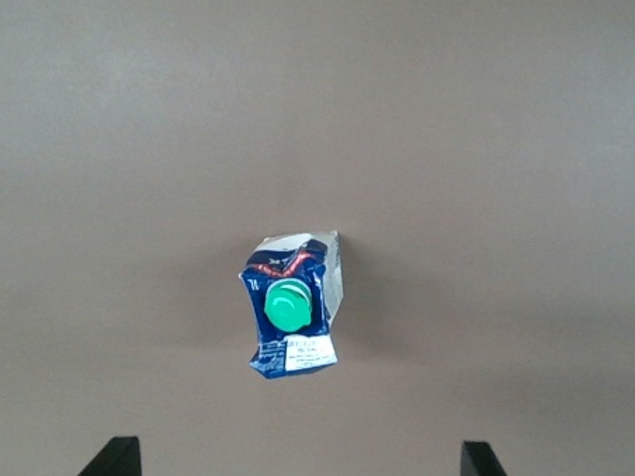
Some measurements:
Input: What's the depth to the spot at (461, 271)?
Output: 545 millimetres.
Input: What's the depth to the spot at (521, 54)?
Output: 513 millimetres.
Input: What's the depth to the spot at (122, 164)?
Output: 556 millimetres.
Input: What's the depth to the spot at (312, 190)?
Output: 545 millimetres.
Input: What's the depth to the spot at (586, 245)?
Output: 532 millimetres.
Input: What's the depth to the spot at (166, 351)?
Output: 580 millimetres.
